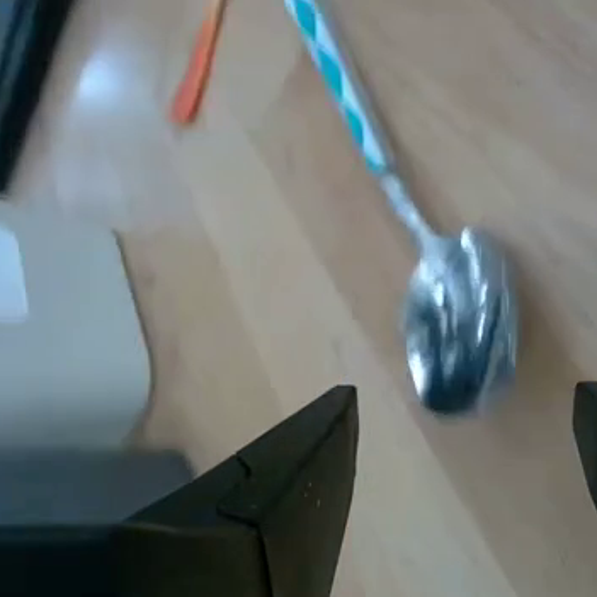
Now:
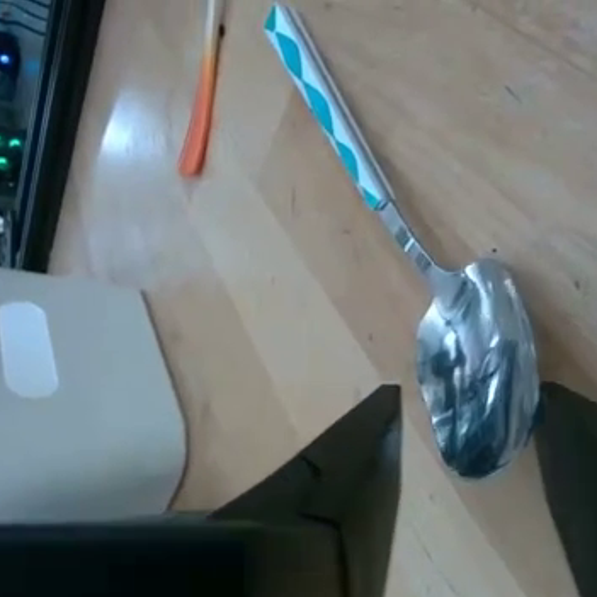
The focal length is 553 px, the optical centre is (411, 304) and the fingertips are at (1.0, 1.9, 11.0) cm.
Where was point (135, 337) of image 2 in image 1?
[106, 275]
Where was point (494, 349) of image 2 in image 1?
[482, 305]
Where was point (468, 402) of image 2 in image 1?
[453, 348]
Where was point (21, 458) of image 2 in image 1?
out of view
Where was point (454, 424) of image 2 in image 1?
[438, 364]
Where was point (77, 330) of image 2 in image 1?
[48, 262]
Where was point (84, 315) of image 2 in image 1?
[56, 247]
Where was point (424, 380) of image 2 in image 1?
[413, 330]
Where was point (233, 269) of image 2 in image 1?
[218, 219]
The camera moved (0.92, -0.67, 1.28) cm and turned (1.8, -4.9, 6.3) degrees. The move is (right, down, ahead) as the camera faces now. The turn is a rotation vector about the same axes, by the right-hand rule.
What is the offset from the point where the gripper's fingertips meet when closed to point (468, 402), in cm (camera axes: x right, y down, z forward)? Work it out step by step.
Same point in image 1: (453, 348)
Lens distortion: small
Without the rotation = (453, 348) rotated by (-1.8, 4.9, -6.3) degrees = (507, 358)
Disparity in y = 358 - 402 = -44 px
Pixels from centre = 358 - 304 = 54 px
Depth = (focal length * move down - pixels from centre * move ahead) / disparity = (553 * (-0.67) - 54 * 1.28) / (-44) = (-370.51 - 69.12) / (-44) = -439.63 / (-44) = 10.0 cm
Right of the camera = (x - centre x) * depth / focal length = (468 - 411) * 10.0 / 553 = 1.0 cm
Down from the camera = (y - centre y) * depth / focal length = (402 - 304) * 10.0 / 553 = 1.8 cm
Offset = (right, down, depth) - fingertips = (1.0, 1.8, 10.0) - (1.0, 1.9, 11.0) = (0.0, -0.1, -1.0) cm
Would the fingertips close on that exact spot? yes
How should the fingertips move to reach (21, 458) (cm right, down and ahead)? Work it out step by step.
Same point in image 1: out of view, so can't triangulate
Depth: about 20.7 cm
Right of the camera: about -14.8 cm
Down from the camera: about 5.8 cm
Offset = (right, down, depth) - fingertips = (-14.8, 5.8, 20.7) - (1.0, 1.9, 11.0) = (-15.8, 3.9, 9.7) cm
Would the fingertips close on that exact spot? no
